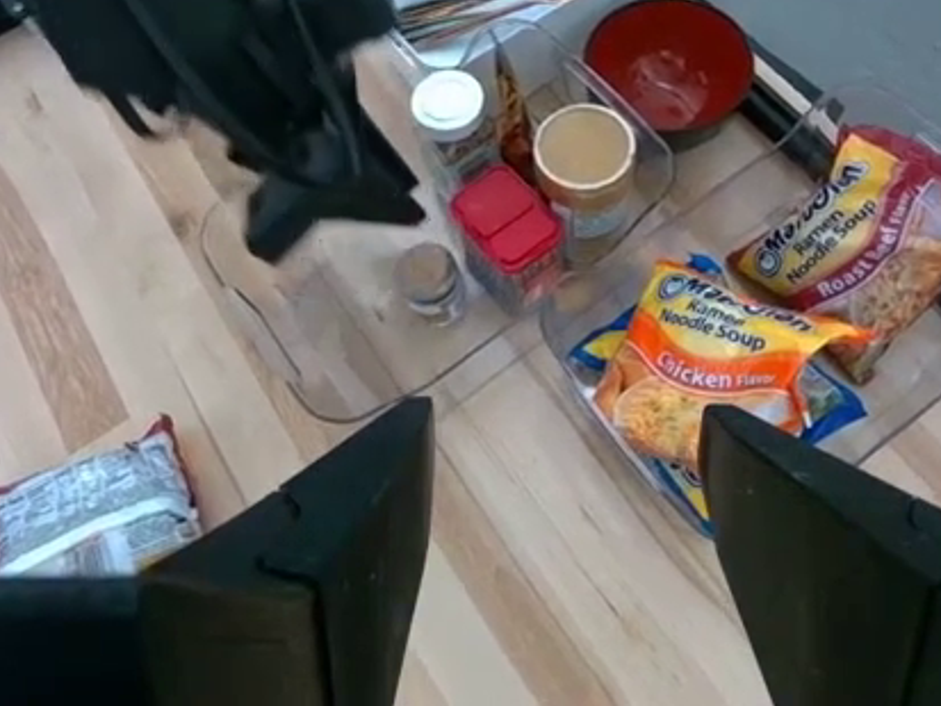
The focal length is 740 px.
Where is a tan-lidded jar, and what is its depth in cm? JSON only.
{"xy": [584, 146], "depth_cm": 42.8}
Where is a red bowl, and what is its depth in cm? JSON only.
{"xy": [671, 55], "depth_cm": 53.2}
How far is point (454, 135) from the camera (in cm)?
45.2
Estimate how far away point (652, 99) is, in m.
0.525
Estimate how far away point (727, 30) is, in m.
0.511
